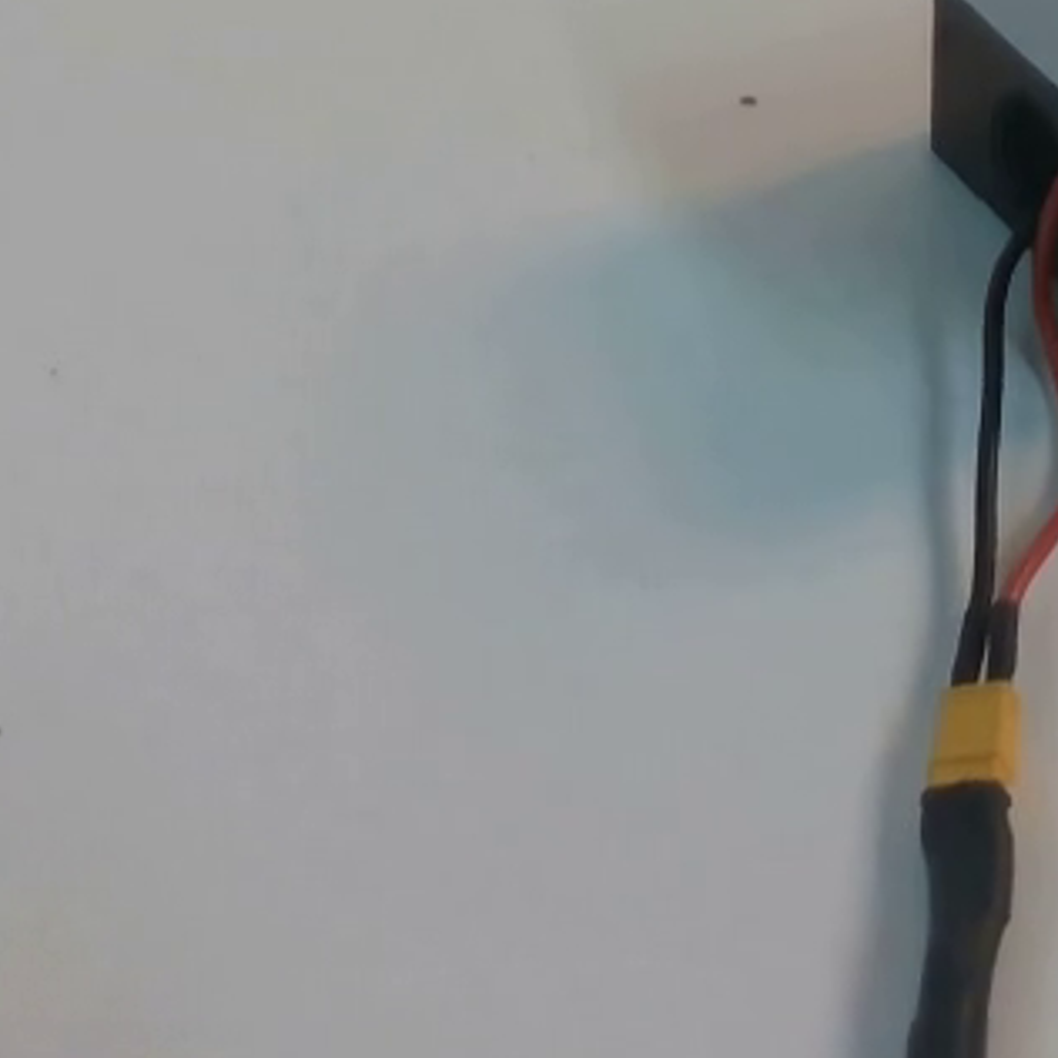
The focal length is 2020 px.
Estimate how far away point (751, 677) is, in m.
0.271
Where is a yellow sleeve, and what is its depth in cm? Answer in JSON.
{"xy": [972, 738], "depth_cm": 25.4}
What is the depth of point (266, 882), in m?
0.253
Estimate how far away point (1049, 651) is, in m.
0.270
